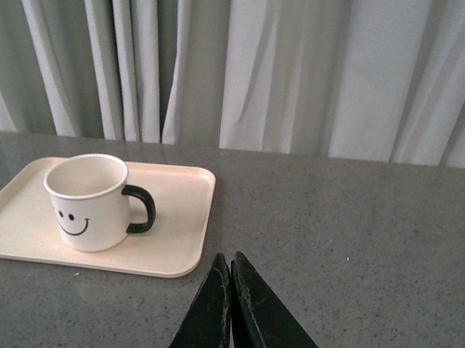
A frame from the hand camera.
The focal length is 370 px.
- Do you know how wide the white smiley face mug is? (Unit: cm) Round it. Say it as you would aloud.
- Nine centimetres.
